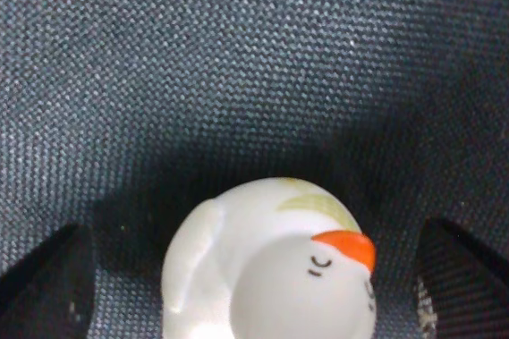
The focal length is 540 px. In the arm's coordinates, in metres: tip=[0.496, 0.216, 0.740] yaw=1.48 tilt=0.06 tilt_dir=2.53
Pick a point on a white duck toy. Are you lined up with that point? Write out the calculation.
White duck toy: pixel (262, 267)
Where the gripper would land: (251, 259)
Gap right in the image ≈ 0.001 m
Gap up in the image ≈ 0.011 m
Image right, in the arm's axes = (cos(yaw), sin(yaw)) = (cos(1.48), sin(1.48)) = (0.091, 0.996)
Image up, in the arm's axes = (-sin(yaw), cos(yaw)) = (-0.996, 0.091)
Move = gap right × image right + gap up × image up = 0.001 × (0.091, 0.996) + 0.011 × (-0.996, 0.091) = (-0.011, 0.002) m
New position = tip + move = (0.496, 0.216) + (-0.011, 0.002) = (0.485, 0.218) m
Distance to move = √((-0.011)² + 0.002²) = 0.011 m
Lined up (within 0.02 m)? 0.011 < 0.02, so yes
